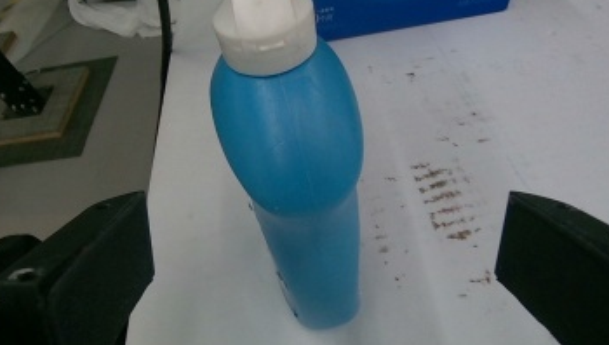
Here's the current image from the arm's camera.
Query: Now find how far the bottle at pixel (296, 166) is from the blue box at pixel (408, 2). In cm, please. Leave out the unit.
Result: 35.4
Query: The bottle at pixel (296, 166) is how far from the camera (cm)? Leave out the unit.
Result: 12.2
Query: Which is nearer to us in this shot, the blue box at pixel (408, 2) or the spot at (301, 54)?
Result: spot at (301, 54)
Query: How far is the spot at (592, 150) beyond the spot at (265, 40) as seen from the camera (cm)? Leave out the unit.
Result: 18.9
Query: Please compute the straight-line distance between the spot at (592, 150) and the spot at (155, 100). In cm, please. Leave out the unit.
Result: 147.9
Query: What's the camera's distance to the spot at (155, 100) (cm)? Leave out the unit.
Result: 150.0
